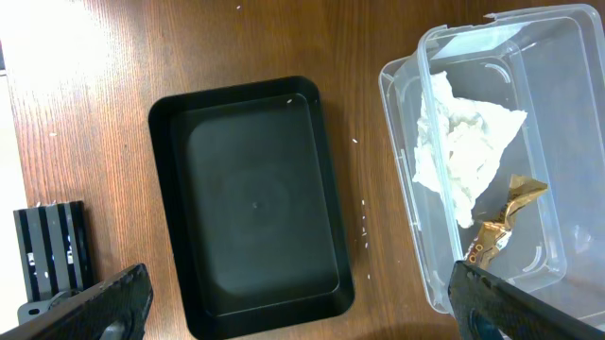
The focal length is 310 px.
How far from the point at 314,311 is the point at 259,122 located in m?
0.239

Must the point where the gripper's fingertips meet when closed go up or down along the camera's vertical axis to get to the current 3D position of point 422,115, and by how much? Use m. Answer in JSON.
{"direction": "up", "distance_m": 0.097}

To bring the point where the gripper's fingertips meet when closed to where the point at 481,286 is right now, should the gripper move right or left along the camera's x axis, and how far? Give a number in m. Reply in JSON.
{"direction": "right", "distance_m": 0.047}

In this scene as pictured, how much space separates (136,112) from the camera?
36.2 centimetres

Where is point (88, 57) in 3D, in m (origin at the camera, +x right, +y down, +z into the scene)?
(-0.254, -0.134, 0.358)

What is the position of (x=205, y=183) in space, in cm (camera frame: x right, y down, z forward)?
(-11.8, 1.5, 37.1)

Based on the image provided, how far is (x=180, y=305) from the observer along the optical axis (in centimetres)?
36.4

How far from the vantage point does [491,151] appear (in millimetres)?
374

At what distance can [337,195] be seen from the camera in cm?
37.2

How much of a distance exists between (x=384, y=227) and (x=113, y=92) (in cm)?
36.7

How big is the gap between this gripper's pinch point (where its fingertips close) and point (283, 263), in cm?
29.6

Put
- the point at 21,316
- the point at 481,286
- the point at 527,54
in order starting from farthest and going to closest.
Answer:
the point at 527,54
the point at 21,316
the point at 481,286

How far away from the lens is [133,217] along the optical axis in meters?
0.360

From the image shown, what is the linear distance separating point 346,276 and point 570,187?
28.9 centimetres

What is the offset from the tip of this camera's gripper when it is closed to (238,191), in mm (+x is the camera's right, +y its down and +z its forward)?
(-78, -9, 279)

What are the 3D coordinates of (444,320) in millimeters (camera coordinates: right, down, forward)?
(183, 194, 394)

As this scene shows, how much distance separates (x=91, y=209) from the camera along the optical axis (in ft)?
1.168

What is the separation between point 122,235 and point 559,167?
53.4 centimetres

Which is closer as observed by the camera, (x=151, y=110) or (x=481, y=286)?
(x=481, y=286)

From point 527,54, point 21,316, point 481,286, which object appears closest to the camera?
point 481,286

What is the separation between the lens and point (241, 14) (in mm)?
374

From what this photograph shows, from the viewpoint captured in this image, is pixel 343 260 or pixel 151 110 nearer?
pixel 151 110

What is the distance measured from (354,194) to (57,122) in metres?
0.363

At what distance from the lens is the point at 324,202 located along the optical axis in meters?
0.383

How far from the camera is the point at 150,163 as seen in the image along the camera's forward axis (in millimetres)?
363

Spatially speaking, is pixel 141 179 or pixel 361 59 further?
pixel 361 59

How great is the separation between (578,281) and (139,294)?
18.96 inches
